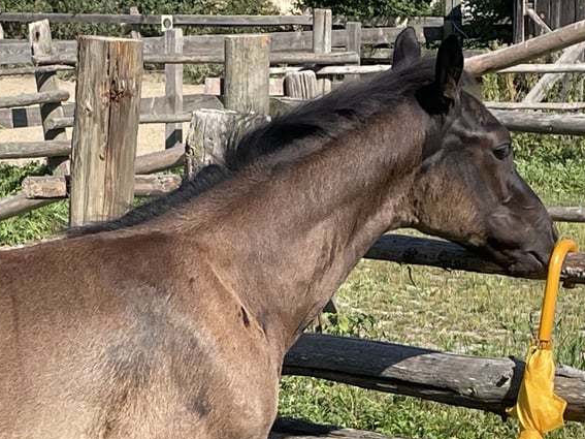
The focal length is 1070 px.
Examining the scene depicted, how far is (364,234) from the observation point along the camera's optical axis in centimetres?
339

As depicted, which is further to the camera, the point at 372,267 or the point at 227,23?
the point at 227,23

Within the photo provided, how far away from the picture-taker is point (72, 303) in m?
3.00

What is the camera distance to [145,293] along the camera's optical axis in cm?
306

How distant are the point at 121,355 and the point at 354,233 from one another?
33.7 inches

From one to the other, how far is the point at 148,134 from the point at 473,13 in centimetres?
1217

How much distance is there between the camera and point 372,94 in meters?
3.39

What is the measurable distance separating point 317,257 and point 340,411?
2496 mm

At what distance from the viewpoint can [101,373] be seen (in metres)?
2.95

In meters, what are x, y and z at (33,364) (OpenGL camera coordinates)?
(-0.71, -0.39, -2.88)

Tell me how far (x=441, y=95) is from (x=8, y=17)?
21468 millimetres

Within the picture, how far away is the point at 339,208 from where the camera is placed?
3.32m

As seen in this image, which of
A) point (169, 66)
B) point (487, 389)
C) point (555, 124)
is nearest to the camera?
point (487, 389)

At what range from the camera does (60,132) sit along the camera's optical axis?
10973 mm

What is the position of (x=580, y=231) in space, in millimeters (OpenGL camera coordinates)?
(2588, -112, -9658)

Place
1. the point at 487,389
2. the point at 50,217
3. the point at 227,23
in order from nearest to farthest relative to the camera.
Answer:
the point at 487,389 → the point at 50,217 → the point at 227,23

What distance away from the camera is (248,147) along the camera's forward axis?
340cm

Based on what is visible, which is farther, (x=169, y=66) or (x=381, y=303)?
(x=169, y=66)

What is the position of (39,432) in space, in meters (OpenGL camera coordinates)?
(-0.69, -0.58, -2.86)

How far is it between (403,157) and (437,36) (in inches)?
855

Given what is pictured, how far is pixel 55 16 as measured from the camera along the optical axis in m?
22.2

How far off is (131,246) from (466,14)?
2374cm
